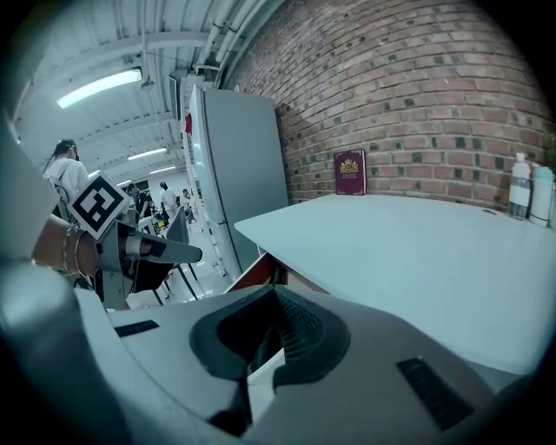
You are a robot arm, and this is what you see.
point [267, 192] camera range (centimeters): 88.2
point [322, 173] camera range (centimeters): 75.5
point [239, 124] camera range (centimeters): 68.0
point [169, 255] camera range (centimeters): 14.0
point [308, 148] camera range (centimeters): 77.1
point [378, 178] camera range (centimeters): 51.0
